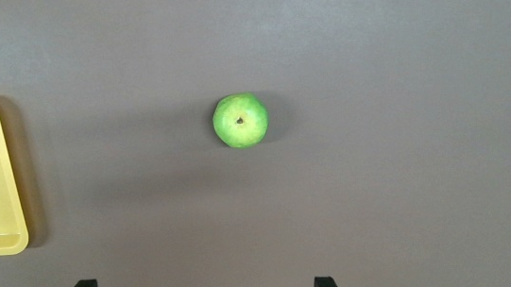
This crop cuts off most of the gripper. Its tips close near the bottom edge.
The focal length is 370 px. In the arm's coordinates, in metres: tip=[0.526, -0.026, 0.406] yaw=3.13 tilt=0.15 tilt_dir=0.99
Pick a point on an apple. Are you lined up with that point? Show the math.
Apple: at (240, 121)
Going straight down, the gripper lands at: (240, 135)
Gap right in the picture ≈ 0.000 m
Gap up in the picture ≈ 0.019 m
Picture right, in the arm's axes = (cos(yaw), sin(yaw)) = (cos(3.13), sin(3.13)) = (-1.000, 0.012)
Picture up, in the arm's axes = (-sin(yaw), cos(yaw)) = (-0.012, -1.000)
Move = gap right × picture right + gap up × picture up = 0.000 × (-1.000, 0.012) + 0.019 × (-0.012, -1.000) = (0.000, -0.019) m
Target = tip + move = (0.526, -0.026) + (0.000, -0.019) = (0.526, -0.045) m
Distance to move = √(0.000² + (-0.019)²) = 0.019 m
Lined up (within 0.02 m)? 0.019 < 0.02, so yes
